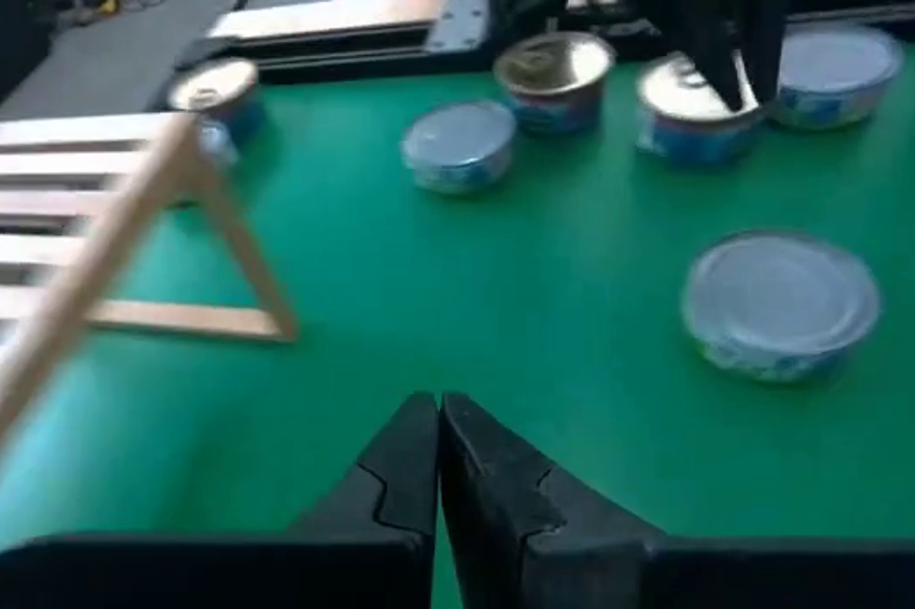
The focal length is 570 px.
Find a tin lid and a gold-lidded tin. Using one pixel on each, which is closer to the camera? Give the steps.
Tin lid: pixel (555, 62), depth ≈ 45.8 cm
Gold-lidded tin: pixel (215, 90), depth ≈ 54.8 cm
Comparison: 45.8 < 54.8
Answer: tin lid
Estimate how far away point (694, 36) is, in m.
0.25
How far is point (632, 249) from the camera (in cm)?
37.3
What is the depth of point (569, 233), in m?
0.40
